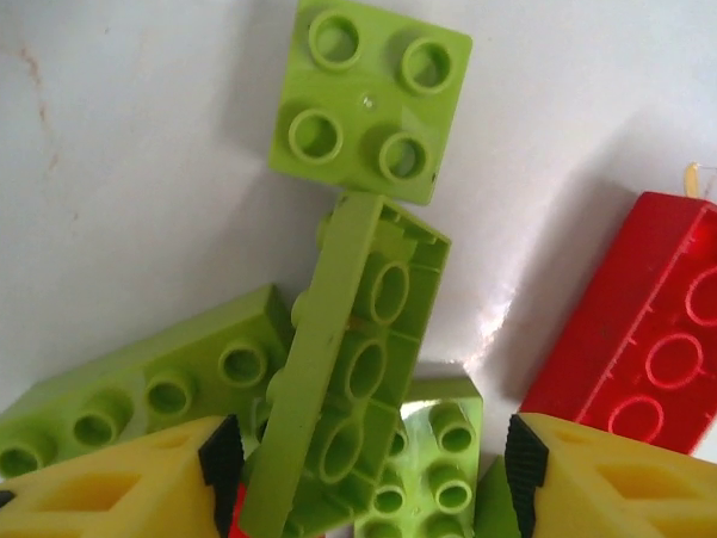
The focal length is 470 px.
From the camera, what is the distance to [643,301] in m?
0.096

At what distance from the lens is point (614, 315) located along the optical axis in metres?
0.102

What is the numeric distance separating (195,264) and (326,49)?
0.055m

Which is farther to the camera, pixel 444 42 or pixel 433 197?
pixel 433 197

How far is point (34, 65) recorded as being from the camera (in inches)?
3.69

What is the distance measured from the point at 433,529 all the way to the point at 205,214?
0.315 feet

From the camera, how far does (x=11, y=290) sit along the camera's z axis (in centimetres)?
10.5

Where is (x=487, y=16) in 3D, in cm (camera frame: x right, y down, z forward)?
(2.8, -5.4, 9.8)

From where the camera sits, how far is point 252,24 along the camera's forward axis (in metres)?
0.095

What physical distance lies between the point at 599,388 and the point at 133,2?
12.5cm

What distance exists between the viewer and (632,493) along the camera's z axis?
2.82 inches

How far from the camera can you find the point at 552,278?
0.379 ft

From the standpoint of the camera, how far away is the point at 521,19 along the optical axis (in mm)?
99

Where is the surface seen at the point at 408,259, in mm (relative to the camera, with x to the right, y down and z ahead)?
(10, -2, 96)

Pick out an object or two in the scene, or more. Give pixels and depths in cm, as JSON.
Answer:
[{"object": "upturned brick", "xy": [358, 359], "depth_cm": 9.4}, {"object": "green square brick", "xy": [370, 97], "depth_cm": 8.2}, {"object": "red brick", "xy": [656, 322], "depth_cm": 9.9}]

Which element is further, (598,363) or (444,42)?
(598,363)

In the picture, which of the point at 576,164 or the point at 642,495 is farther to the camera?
the point at 576,164

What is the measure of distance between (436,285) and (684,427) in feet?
0.220
